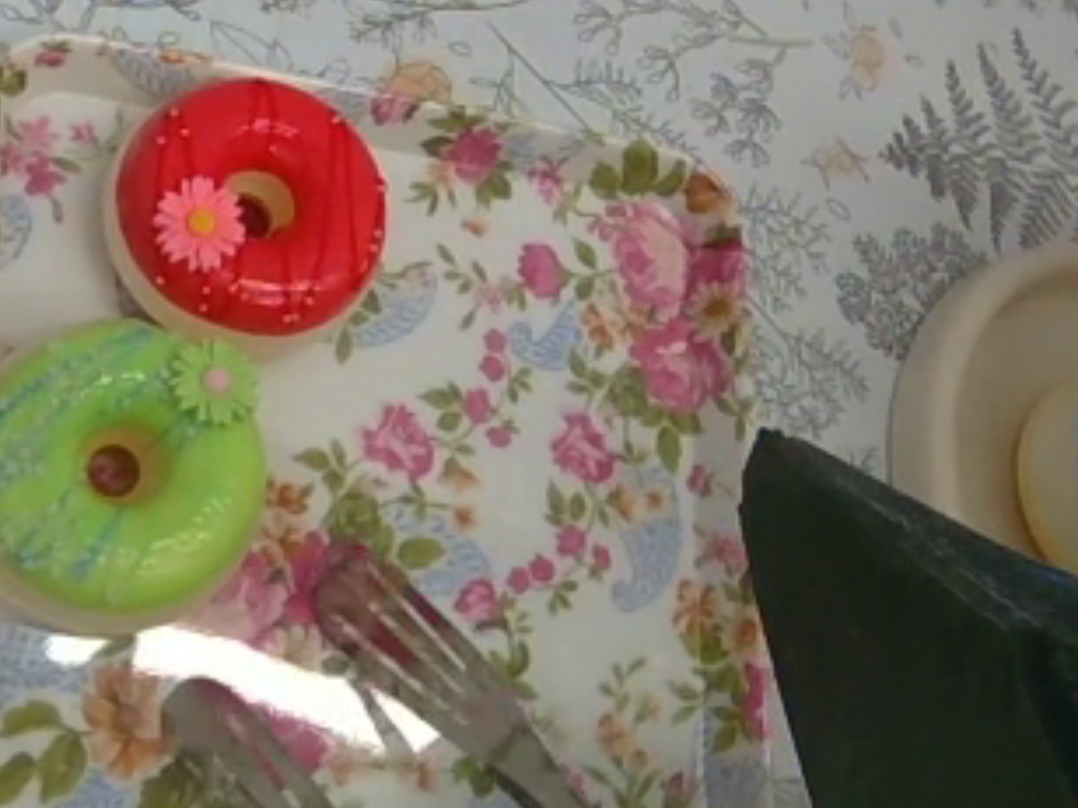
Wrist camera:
If you cropped rows off the bottom of the photo one at a time, which of the red donut located at (250, 190) or the green donut located at (110, 470) would disappear first?
Answer:
The green donut
Starting a slow upward pan at the bottom of the picture, which would a viewer see before the other: the green donut located at (110, 470) or the red donut located at (250, 190)?
Answer:
The green donut
For someone facing the lens head-on, which arm, left or right, could reach the red donut located at (250, 190) without crossing their body?
Answer:
Right
